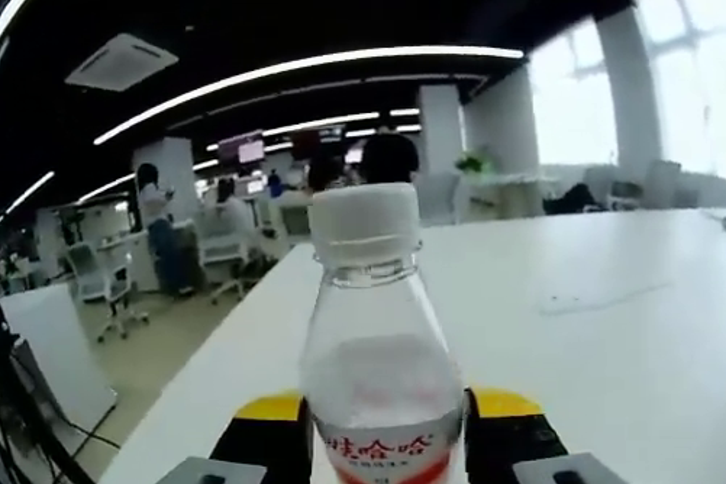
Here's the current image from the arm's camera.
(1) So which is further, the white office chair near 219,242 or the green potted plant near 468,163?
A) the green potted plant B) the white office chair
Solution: A
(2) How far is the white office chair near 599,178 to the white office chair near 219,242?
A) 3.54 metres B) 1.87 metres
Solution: A
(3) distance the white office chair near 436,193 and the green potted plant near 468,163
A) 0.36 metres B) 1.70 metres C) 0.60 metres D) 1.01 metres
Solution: B
